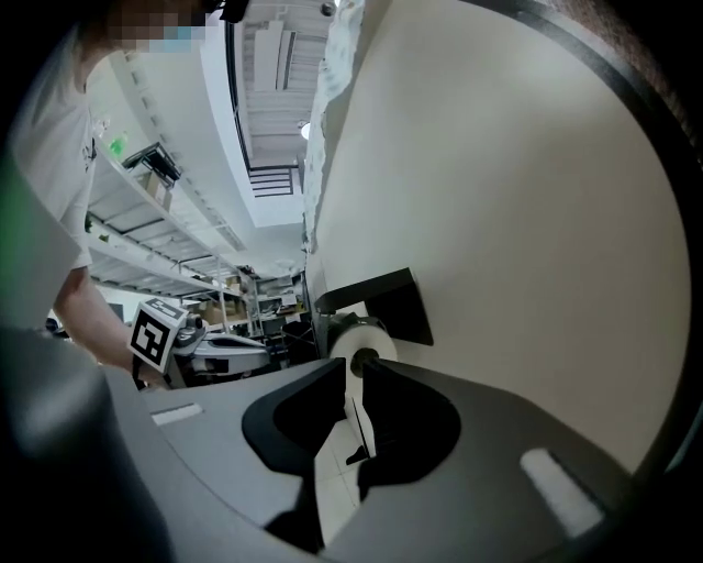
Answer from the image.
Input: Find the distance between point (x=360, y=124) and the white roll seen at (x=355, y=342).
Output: ~34.3 cm
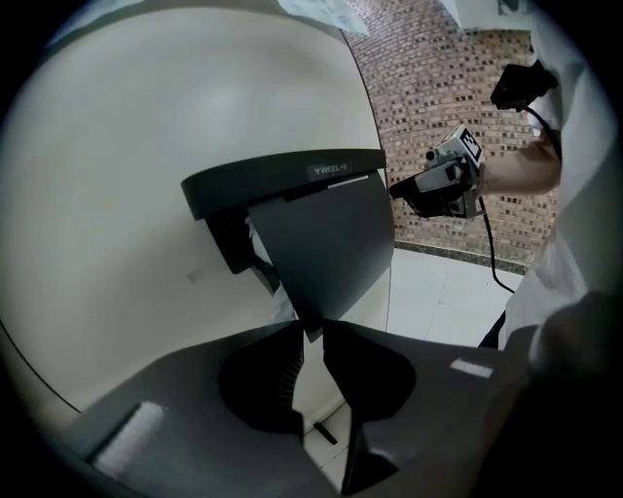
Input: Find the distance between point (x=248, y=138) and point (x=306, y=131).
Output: ~8.2 cm
